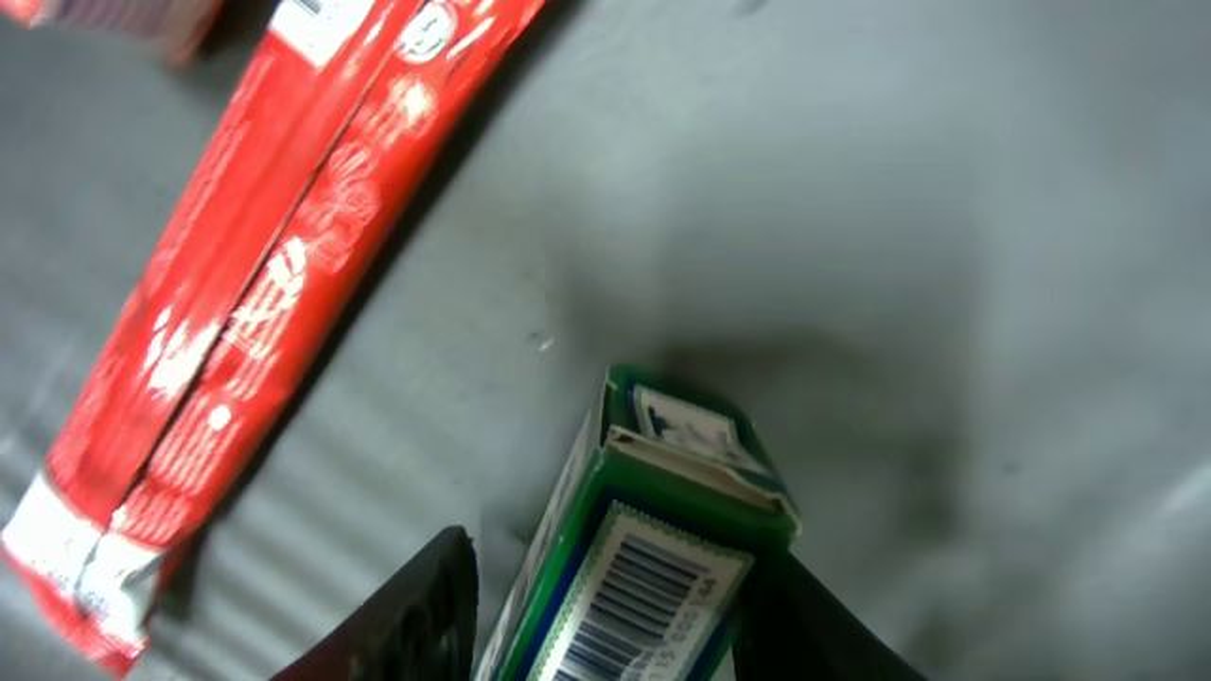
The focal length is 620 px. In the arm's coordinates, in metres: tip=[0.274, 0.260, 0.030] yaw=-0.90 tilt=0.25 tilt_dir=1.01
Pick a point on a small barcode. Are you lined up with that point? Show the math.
Small barcode: at (649, 583)
Where the gripper would land: (600, 558)
Gap right in the picture ≈ 0.007 m
Gap up in the picture ≈ 0.011 m (measured in the arm's xy plane; from this camera angle, the point appears below the landing spot)
Picture right, in the arm's axes = (cos(yaw), sin(yaw)) = (cos(-0.90), sin(-0.90)) = (0.622, -0.783)
Picture up, in the arm's axes = (-sin(yaw), cos(yaw)) = (0.783, 0.622)
Move = gap right * picture right + gap up * picture up = 0.007 * (0.622, -0.783) + 0.011 * (0.783, 0.622) = (0.013, 0.001) m
Target = tip + move = (0.274, 0.260) + (0.013, 0.001) = (0.287, 0.261) m
Length of the move = sqrt(0.013^2 + 0.001^2) = 0.013 m
Lined up (within 0.02 m)? 0.013 < 0.02, so yes
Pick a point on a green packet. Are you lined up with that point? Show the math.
Green packet: at (670, 509)
Where the gripper would land: (600, 558)
Gap right in the picture ≈ 0.010 m
Gap up in the picture ≈ 0.020 m
Picture right, in the arm's axes = (cos(yaw), sin(yaw)) = (cos(-0.90), sin(-0.90)) = (0.622, -0.783)
Picture up, in the arm's axes = (-sin(yaw), cos(yaw)) = (0.783, 0.622)
Move = gap right * picture right + gap up * picture up = 0.010 * (0.622, -0.783) + 0.020 * (0.783, 0.622) = (0.022, 0.005) m
Target = tip + move = (0.274, 0.260) + (0.022, 0.005) = (0.296, 0.265) m
Length of the move = sqrt(0.022^2 + 0.005^2) = 0.023 m
Lined up (within 0.02 m)? 0.023 >= 0.02, so no
